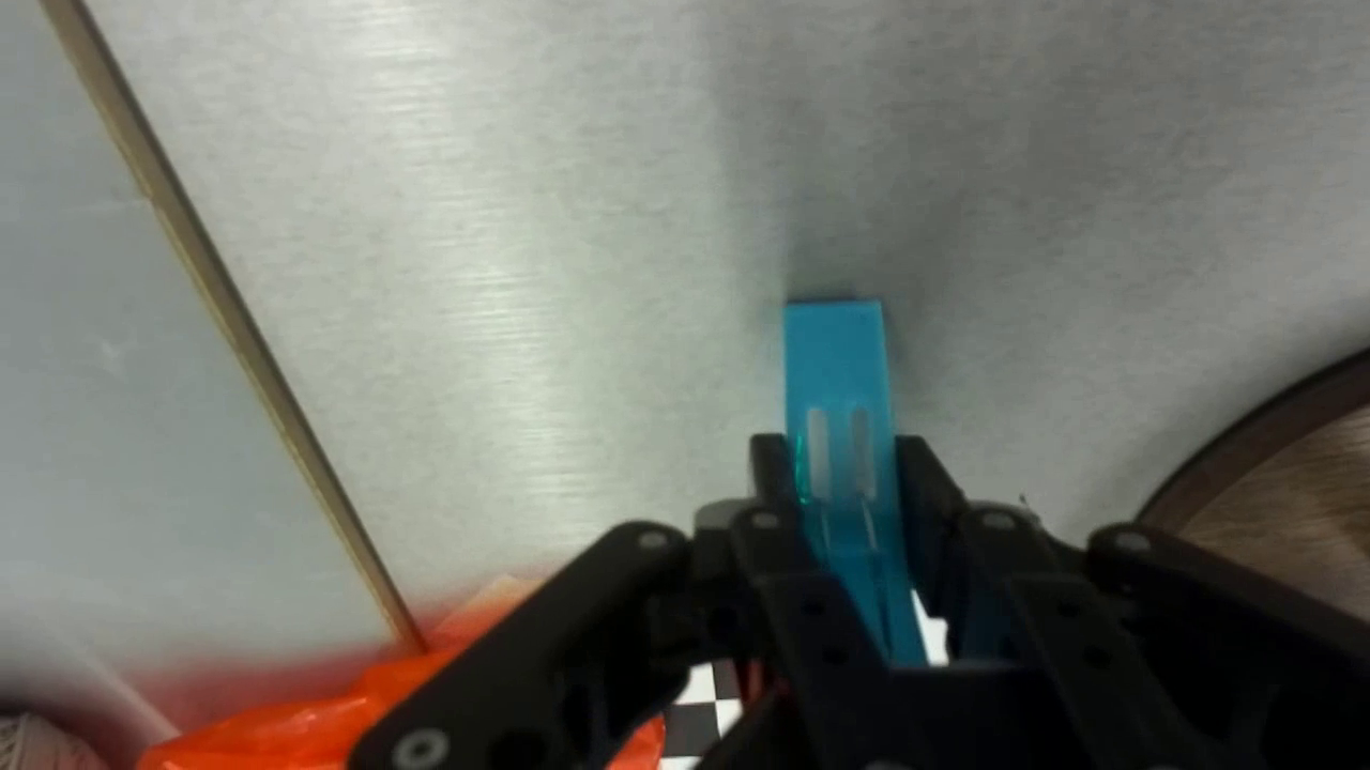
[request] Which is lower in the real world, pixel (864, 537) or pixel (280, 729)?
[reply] pixel (280, 729)
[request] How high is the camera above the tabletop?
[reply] 15.1 cm
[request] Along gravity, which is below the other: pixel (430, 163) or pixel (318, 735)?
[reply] pixel (430, 163)
